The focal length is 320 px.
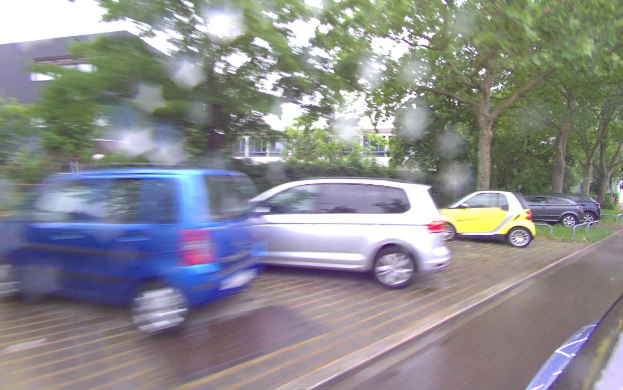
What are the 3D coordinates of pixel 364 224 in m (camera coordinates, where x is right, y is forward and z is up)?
(0.88, 4.92, -0.48)

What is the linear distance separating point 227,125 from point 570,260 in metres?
9.12

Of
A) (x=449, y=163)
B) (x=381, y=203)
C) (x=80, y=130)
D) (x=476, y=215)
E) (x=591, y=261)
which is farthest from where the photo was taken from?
(x=449, y=163)

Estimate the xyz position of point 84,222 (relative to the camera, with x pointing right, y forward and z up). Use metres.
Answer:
(-2.39, 3.46, -0.33)

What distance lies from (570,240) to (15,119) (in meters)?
22.8

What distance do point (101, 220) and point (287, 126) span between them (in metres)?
26.7

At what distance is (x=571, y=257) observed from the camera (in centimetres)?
764

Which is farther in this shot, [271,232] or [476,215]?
[476,215]

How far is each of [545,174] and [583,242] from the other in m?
26.8

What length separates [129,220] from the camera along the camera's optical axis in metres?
3.61

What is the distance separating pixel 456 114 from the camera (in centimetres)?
1797

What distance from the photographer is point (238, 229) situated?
144 inches

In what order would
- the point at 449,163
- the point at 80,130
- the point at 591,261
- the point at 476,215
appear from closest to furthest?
the point at 591,261
the point at 476,215
the point at 80,130
the point at 449,163

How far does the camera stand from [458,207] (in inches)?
370

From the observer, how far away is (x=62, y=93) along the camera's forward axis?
6979 mm

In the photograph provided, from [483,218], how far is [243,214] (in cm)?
790

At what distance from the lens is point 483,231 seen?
30.0ft

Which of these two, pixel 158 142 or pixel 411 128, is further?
pixel 411 128

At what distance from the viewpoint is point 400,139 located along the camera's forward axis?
786 inches

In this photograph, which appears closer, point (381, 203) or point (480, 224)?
point (381, 203)

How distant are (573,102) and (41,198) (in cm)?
2521

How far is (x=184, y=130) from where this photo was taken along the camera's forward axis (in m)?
8.72

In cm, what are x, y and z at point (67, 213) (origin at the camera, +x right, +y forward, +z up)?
(-284, 381, -25)
